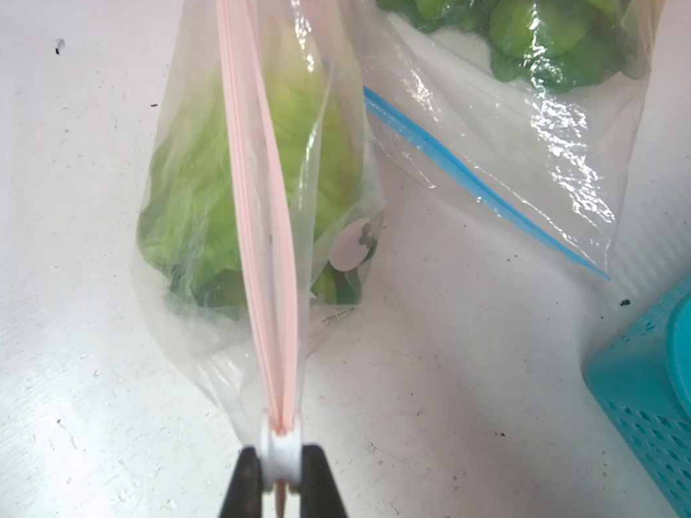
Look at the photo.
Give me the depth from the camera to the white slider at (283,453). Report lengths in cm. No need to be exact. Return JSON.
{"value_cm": 9}
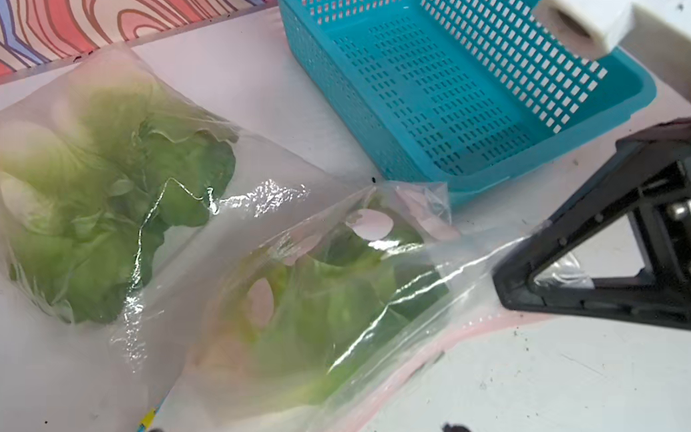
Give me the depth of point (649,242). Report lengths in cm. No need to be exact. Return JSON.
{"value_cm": 19}
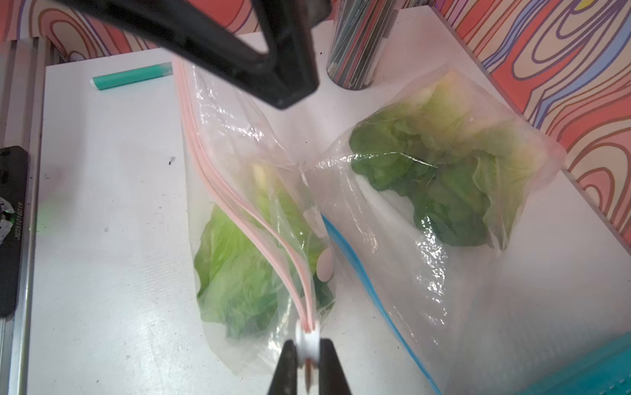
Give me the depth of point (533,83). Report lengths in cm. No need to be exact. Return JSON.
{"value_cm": 46}
